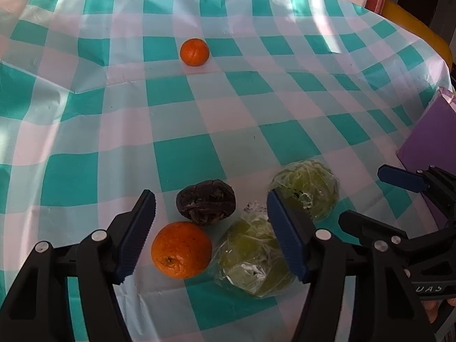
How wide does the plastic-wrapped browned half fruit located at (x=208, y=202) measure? Approx. 0.037 meters.
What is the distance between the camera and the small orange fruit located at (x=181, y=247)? Approx. 0.107 meters.
